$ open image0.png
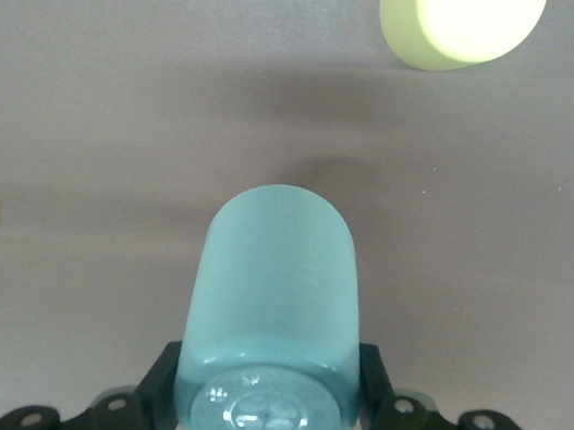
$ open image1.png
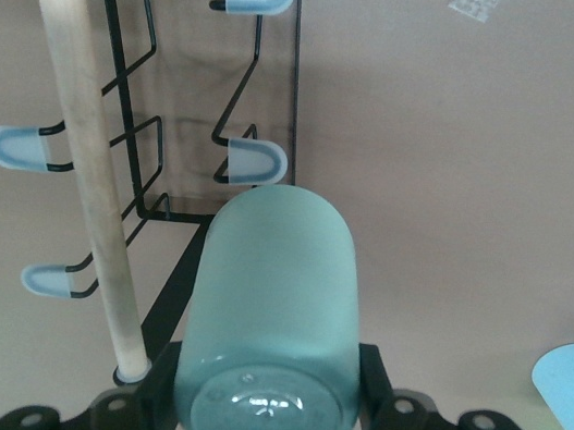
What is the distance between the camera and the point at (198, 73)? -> 30.9 cm
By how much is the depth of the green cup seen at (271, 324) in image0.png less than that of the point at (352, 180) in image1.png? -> 21.4 cm
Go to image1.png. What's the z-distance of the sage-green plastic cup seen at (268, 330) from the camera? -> 12.2 cm
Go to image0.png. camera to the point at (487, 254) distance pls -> 31.3 cm
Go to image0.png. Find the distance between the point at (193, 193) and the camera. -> 32.1 cm
